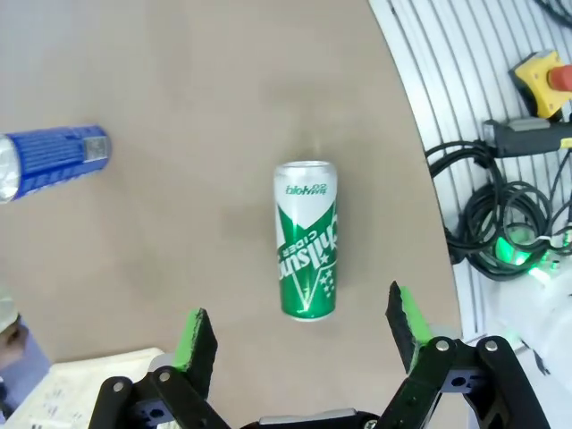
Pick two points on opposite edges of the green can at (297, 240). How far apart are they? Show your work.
Physical span ~ 4.9 cm
Opposite edges: (276, 240), (336, 240)
Span in the image = 336 - 276 = 60 px
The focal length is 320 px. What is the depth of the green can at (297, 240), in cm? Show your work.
Depth = focal length * physical span / span in the image = 320 * 4.9 / 60 = 26.1 cm
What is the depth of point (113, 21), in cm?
25.6
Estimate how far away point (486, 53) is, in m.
0.355
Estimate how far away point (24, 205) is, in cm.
31.8
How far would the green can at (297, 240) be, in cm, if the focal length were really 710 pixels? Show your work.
Depth = focal length * physical span / span in the image = 710 * 4.9 / 60 = 58.0 cm
